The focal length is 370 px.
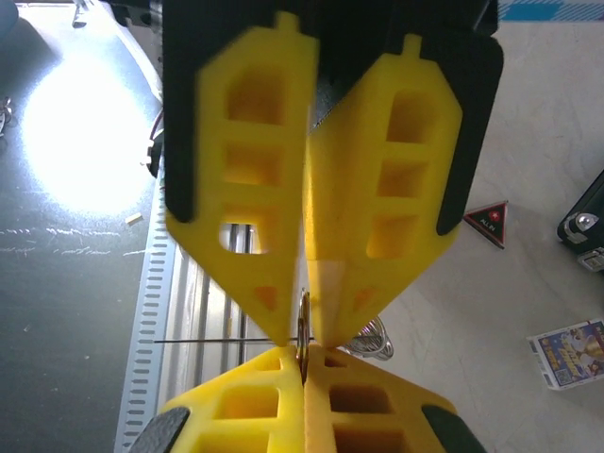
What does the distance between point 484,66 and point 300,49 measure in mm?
38

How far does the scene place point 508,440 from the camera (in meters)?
0.406

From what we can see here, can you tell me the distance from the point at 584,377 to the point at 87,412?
562 millimetres

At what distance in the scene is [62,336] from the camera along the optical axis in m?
0.445

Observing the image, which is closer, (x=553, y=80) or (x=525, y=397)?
(x=525, y=397)

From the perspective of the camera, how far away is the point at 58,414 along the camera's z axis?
41.6cm

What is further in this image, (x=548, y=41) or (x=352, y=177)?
(x=548, y=41)

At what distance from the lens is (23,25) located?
2.010 feet

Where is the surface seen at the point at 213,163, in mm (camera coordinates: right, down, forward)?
(-15, -11, 66)

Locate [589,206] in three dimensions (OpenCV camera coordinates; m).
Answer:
(0.348, -0.026, 0.438)

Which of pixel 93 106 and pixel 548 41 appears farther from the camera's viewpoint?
pixel 548 41

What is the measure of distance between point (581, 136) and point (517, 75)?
0.432ft

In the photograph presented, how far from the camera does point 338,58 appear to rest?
3.74 inches

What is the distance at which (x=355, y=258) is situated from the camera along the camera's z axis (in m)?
0.081

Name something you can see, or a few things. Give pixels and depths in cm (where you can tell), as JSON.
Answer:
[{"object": "dark red triangle", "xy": [486, 224], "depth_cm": 48.7}, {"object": "small printed card", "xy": [571, 352], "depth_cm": 42.1}, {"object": "keyring", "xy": [304, 332]}]

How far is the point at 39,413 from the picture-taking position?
0.416 meters

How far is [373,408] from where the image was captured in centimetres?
7.1

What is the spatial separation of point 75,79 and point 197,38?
2.120ft
